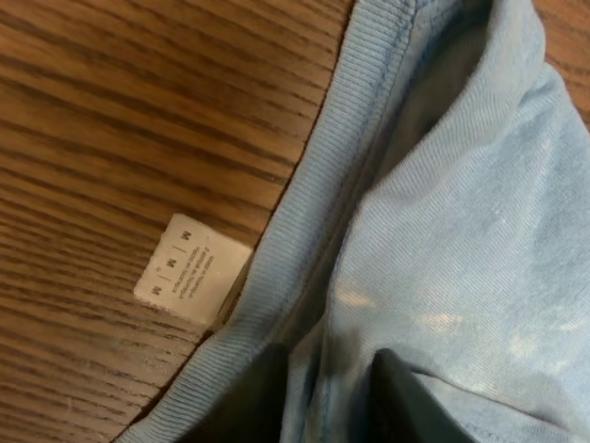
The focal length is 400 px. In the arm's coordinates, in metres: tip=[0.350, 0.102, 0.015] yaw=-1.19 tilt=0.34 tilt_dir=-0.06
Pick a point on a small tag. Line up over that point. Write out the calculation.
Small tag: pixel (198, 260)
Where the gripper would land: (324, 349)
Gap right in the picture ≈ -0.033 m
Gap up in the picture ≈ 0.021 m
Picture right, in the arm's axes = (cos(yaw), sin(yaw)) = (cos(-1.19), sin(-1.19)) = (0.372, -0.928)
Picture up, in the arm's axes = (-sin(yaw), cos(yaw)) = (0.928, 0.372)
Move = gap right · picture right + gap up · picture up = -0.033 · (0.372, -0.928) + 0.021 · (0.928, 0.372) = (0.007, 0.038) m
Target = tip + move = (0.350, 0.102) + (0.007, 0.038) = (0.357, 0.140) m
Distance to move = √(0.007² + 0.038²) = 0.039 m
Lined up before the move (within 0.02 m)? 0.039 ≥ 0.02, so no
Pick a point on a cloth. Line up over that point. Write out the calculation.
Cloth: pixel (468, 250)
Where the gripper would land: (324, 349)
Gap right in the picture ≈ 0.042 m
Gap up in the picture ≈ 0.024 m
Picture right, in the arm's axes = (cos(yaw), sin(yaw)) = (cos(-1.19), sin(-1.19)) = (0.372, -0.928)
Picture up, in the arm's axes = (-sin(yaw), cos(yaw)) = (0.928, 0.372)
Move = gap right · picture right + gap up · picture up = 0.042 · (0.372, -0.928) + 0.024 · (0.928, 0.372) = (0.038, -0.030) m
Target = tip + move = (0.350, 0.102) + (0.038, -0.030) = (0.388, 0.072) m
Distance to move = √(0.038² + (-0.030)²) = 0.048 m
Lined up before the move (within 0.02 m)? 0.048 ≥ 0.02, so no
